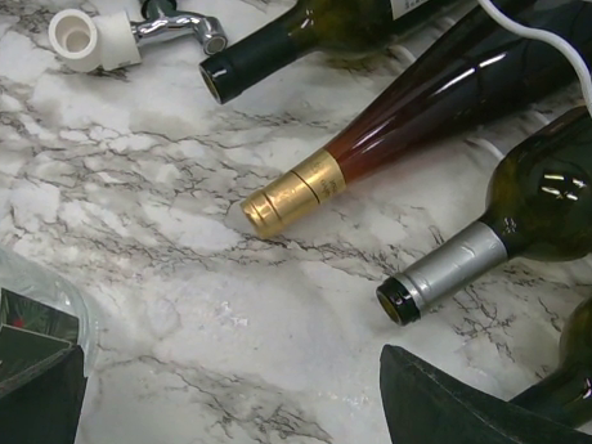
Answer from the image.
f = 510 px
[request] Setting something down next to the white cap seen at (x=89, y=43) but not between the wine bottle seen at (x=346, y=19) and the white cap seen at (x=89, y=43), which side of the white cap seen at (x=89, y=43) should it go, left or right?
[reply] left
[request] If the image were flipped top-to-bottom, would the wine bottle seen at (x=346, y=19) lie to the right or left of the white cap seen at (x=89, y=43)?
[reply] right
